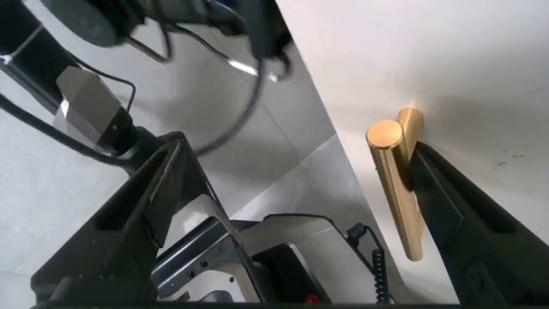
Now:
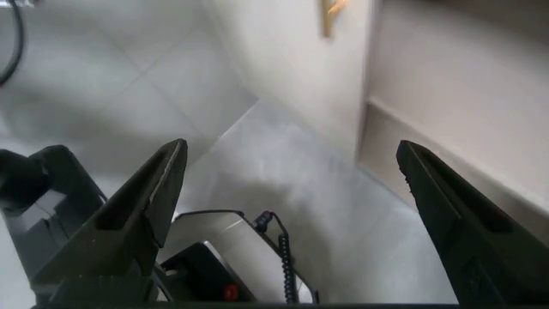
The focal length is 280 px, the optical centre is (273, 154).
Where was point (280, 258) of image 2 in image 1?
[373, 276]
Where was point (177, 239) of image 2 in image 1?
[263, 237]
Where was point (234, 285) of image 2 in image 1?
[316, 295]
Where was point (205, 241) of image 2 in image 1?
[291, 244]
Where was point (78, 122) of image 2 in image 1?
[193, 118]
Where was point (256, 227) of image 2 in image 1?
[347, 238]
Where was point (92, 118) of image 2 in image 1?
[204, 115]
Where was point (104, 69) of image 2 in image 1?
[219, 71]
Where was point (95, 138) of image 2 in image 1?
[204, 135]
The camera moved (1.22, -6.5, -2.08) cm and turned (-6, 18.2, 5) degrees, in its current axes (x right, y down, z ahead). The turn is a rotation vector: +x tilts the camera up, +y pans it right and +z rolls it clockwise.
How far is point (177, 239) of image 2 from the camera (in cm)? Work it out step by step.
Match in image 1: (263, 237)
Lens distortion: small
Without the rotation = (263, 237) rotated by (6, -18.2, -5) degrees = (178, 214)
Disparity in y = 214 − 239 = -25 px
Pixels from centre = 214 − 154 = 60 px
Depth = (focal length × move down − pixels from centre × move ahead) ÷ disparity = (280 × (-6.5) − 60 × (-2.08)) ÷ (-25) = (-1820 − (-124.8)) ÷ (-25) = -1695.2 ÷ (-25) = 67.8 cm
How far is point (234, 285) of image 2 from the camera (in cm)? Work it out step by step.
Match in image 1: (316, 295)
Lens distortion: small
Without the rotation = (316, 295) rotated by (6, -18.2, -5) degrees = (237, 259)
Disparity in y = 259 − 285 = -26 px
Pixels from centre = 259 − 154 = 105 px
Depth = (focal length × move down − pixels from centre × move ahead) ÷ disparity = (280 × (-6.5) − 105 × (-2.08)) ÷ (-26) = (-1820 − (-218.4)) ÷ (-26) = -1601.6 ÷ (-26) = 61.6 cm
